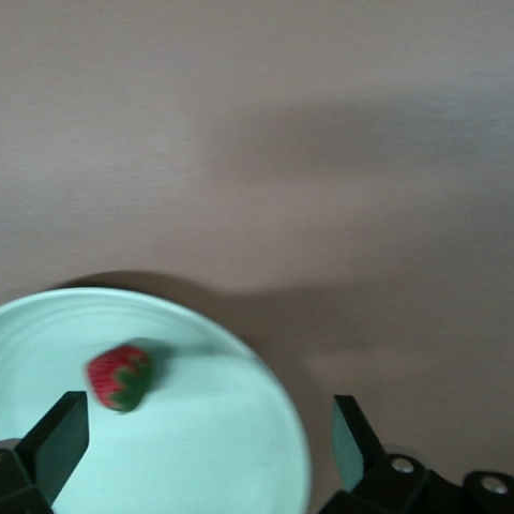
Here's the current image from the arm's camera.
> Is the target, the red strawberry @ (120,374), left or right of where the fingers are?
Left, no doubt.
> What's the along-axis gap between the gripper tips and the pale mint-green plate @ (213,441)?
I'd say 5.7 centimetres.
> By how much should the gripper move forward to bring its tips level with the red strawberry @ (120,374)?
The red strawberry @ (120,374): 2.5 centimetres.
> how much up/down does the arm need to go, in the gripper frame, to face the red strawberry @ (120,374) straight on
Estimate: 0.9 centimetres up.
